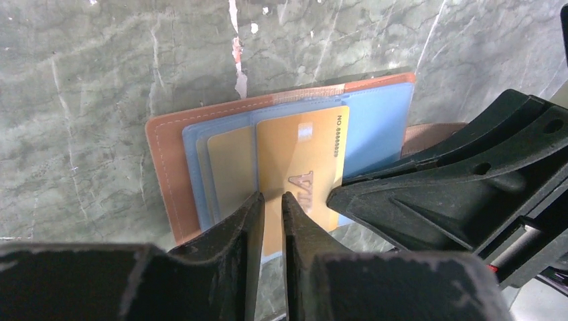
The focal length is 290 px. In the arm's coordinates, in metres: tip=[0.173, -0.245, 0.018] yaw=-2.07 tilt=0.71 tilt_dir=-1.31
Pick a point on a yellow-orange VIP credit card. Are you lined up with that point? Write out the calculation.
Yellow-orange VIP credit card: at (301, 140)
Spot straight below the gripper: (267, 192)
Gap right in the image: about 0.019 m
Gap up in the image: about 0.026 m
Image right, in the arm's axes = (cos(yaw), sin(yaw)) = (cos(-2.07), sin(-2.07)) = (-0.479, -0.878)
Image up, in the arm's axes = (-sin(yaw), cos(yaw)) = (0.878, -0.479)
Move = gap right * image right + gap up * image up = 0.019 * (-0.479, -0.878) + 0.026 * (0.878, -0.479) = (0.014, -0.029) m
Target = tip + move = (0.173, -0.245) + (0.014, -0.029) = (0.187, -0.274) m
Length of the move = sqrt(0.014^2 + (-0.029)^2) = 0.032 m
Lined up (within 0.02 m)? 0.032 >= 0.02, so no
